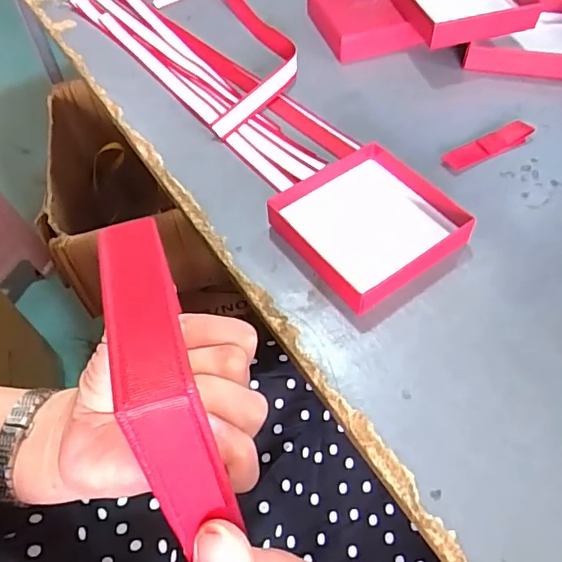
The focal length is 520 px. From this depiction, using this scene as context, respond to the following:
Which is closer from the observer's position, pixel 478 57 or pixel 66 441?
pixel 66 441

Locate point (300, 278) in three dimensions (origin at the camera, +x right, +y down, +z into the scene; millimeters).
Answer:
(12, -2, 319)

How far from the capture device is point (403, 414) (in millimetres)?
266

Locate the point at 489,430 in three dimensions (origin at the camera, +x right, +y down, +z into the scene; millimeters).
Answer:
(104, 75, 261)

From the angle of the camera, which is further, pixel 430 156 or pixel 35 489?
pixel 430 156

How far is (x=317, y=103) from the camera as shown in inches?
16.46

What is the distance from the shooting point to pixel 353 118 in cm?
40.5

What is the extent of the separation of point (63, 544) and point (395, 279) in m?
0.239

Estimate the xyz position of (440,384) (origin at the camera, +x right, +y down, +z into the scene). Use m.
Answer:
(0.085, 0.055, 0.276)

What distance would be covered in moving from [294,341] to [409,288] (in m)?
0.077

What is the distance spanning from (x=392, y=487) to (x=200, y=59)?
38.3cm

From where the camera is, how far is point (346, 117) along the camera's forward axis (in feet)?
1.329

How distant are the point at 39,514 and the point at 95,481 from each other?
4.14 inches

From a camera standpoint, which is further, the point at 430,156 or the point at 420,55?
the point at 420,55

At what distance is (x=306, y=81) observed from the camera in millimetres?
440

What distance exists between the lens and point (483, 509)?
23.8 centimetres

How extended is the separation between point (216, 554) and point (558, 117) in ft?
1.280

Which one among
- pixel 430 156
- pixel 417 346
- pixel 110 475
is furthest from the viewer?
pixel 430 156

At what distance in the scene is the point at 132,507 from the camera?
1.138 ft

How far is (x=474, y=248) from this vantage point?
12.85 inches

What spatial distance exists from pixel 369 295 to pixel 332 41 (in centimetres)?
26.6

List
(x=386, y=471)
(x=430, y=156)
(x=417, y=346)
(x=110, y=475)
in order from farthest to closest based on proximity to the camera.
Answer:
(x=430, y=156), (x=417, y=346), (x=386, y=471), (x=110, y=475)

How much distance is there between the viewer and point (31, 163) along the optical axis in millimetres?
1563
